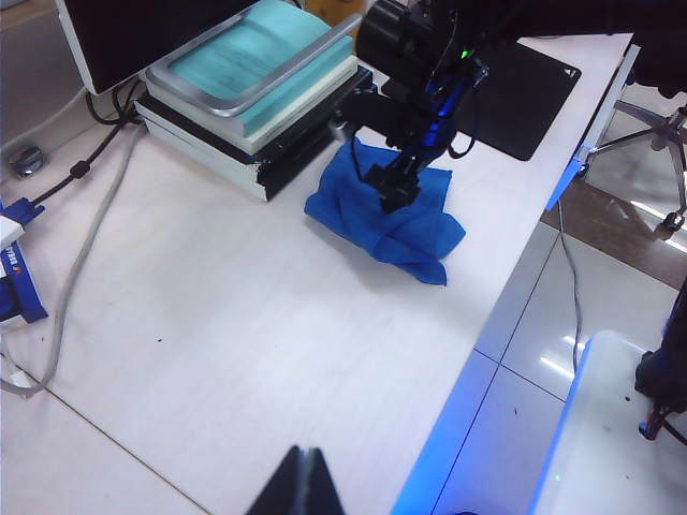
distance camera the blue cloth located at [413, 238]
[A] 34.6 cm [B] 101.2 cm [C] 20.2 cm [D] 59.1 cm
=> D
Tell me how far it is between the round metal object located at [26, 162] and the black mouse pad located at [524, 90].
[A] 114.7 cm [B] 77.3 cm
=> B
